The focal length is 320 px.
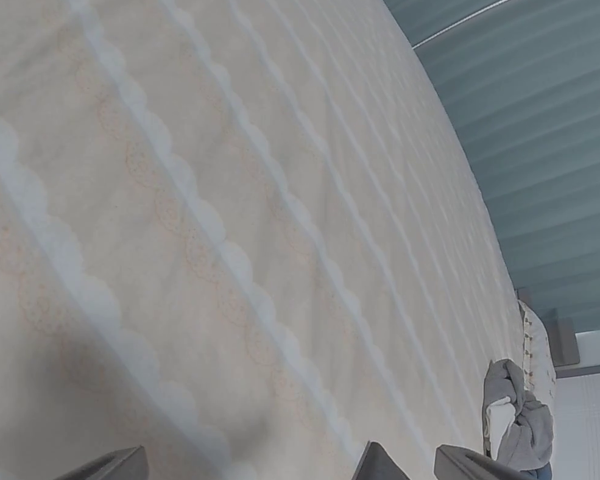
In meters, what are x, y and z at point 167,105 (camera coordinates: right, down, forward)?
(-0.077, -0.083, 0.177)

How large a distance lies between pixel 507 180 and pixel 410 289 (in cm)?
136.2

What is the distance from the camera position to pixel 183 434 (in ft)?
0.39

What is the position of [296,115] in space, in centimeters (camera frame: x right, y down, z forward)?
(-0.3, -11.1, 27.8)

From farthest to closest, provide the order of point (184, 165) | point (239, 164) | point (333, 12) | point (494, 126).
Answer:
point (494, 126), point (333, 12), point (239, 164), point (184, 165)

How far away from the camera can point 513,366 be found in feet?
1.77

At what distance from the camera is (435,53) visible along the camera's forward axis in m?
1.28

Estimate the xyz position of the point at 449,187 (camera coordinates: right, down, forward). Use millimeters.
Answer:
(329, -123, 671)

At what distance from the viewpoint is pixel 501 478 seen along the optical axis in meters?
0.05

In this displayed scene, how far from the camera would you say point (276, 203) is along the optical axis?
22.1cm

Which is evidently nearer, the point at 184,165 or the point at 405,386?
the point at 184,165

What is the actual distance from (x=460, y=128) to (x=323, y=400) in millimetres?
1512

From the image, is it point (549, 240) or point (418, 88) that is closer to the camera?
point (418, 88)

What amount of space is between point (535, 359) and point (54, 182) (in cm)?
140.1

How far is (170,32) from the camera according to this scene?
19.7 cm

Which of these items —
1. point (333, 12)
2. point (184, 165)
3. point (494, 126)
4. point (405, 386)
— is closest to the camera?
point (184, 165)

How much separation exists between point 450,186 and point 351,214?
49.8 centimetres

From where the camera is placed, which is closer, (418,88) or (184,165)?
(184,165)

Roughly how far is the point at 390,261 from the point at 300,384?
18.2cm

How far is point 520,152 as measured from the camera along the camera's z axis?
50.17 inches

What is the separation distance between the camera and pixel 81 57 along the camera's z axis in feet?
0.47

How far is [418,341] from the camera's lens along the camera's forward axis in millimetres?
327

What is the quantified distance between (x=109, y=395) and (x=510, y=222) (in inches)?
68.66
